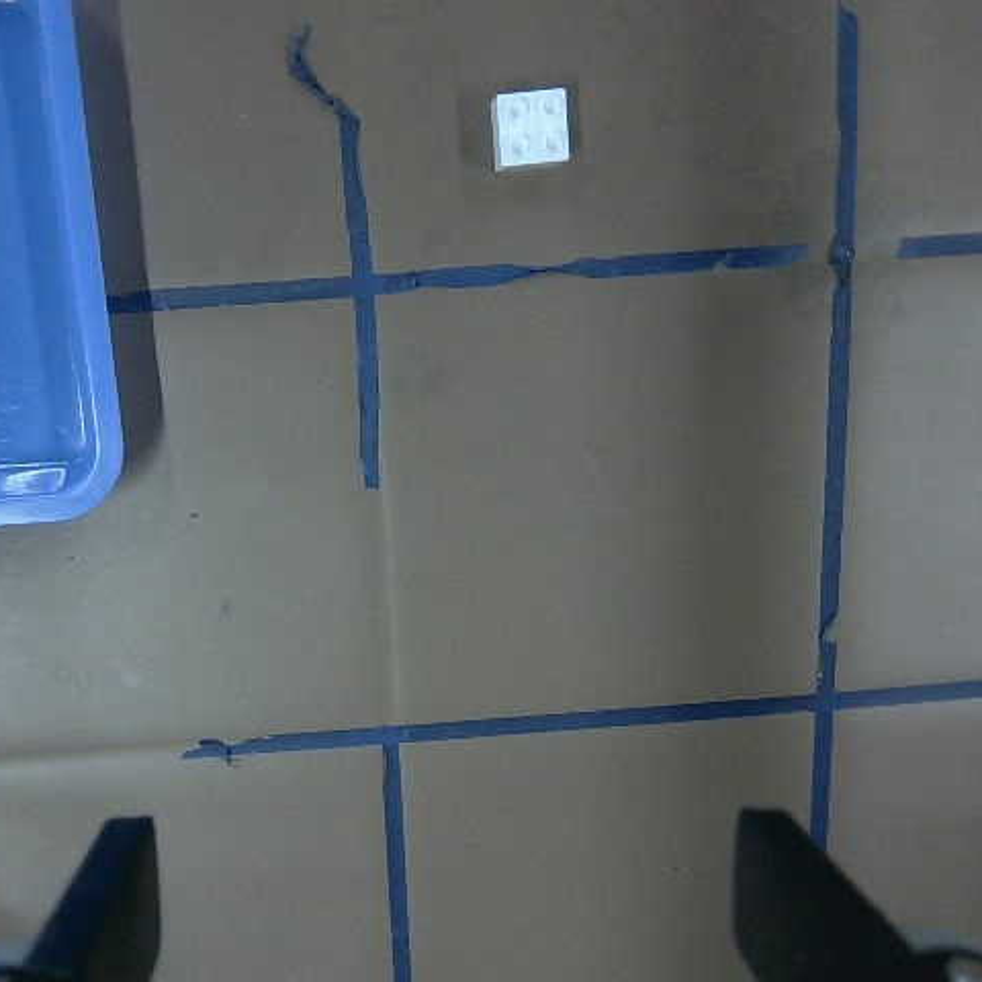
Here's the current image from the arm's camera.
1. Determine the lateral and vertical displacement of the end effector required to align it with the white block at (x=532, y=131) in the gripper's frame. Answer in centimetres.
Go 6.1 cm right and 19.0 cm up.
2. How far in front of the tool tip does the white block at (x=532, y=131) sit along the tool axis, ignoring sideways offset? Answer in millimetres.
295 mm or so.
